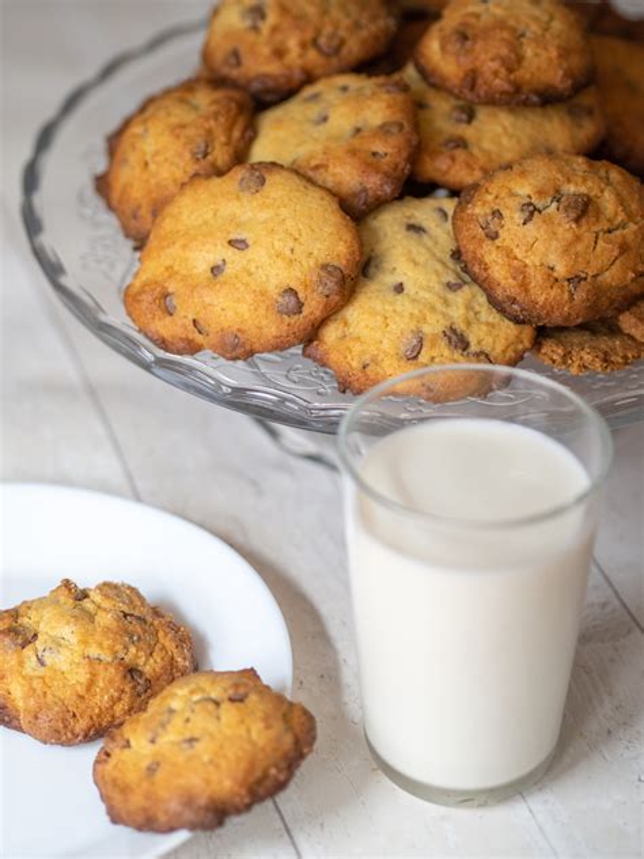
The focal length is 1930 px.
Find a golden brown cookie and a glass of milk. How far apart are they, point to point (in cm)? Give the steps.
Golden brown cookie: at (245, 264), depth ≈ 61.5 cm
Glass of milk: at (469, 572), depth ≈ 49.8 cm
Difference in the image plane ≈ 10.9 cm
Depth difference = 61.5 - 49.8 = 11.7 cm
Distance = sqrt(difference in the image plane^2 + depth difference^2) = sqrt(10.9^2 + 11.7^2) = 16.0 cm
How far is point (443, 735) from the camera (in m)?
0.540
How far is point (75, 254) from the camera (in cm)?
70.0
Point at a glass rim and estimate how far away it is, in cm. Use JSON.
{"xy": [462, 521], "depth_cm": 48.7}
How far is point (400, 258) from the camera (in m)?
0.629
